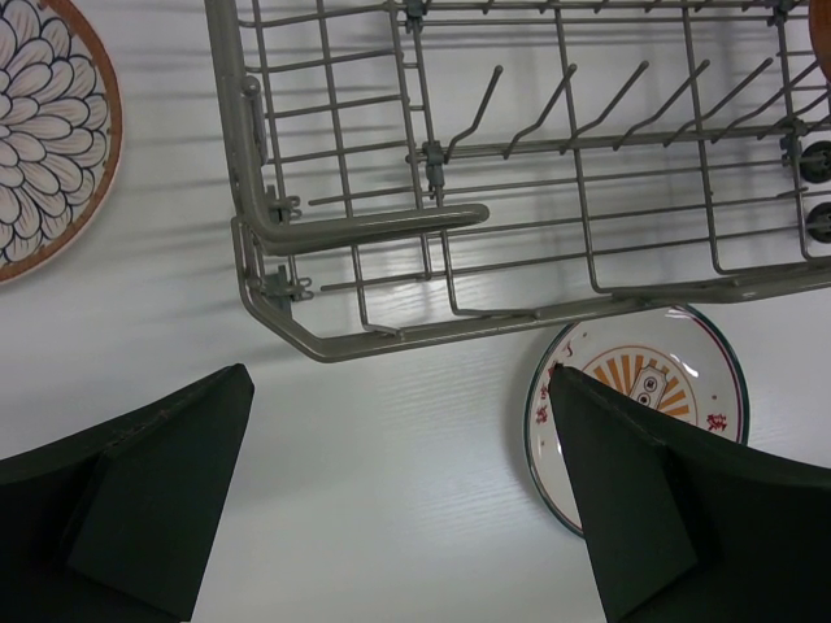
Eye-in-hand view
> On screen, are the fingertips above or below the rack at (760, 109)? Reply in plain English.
The fingertips appear below the rack at (760, 109) in the picture.
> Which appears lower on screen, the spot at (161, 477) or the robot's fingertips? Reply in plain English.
In the image, the spot at (161, 477) appears lower than the robot's fingertips.
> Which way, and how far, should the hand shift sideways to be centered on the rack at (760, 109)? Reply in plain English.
11.5in right, more or less.
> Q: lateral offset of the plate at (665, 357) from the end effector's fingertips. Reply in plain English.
I'd say 8.4in right.
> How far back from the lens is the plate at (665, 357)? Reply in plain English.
The depth is 16.6in.
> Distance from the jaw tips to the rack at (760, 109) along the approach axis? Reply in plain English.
Approx. 12.4in.
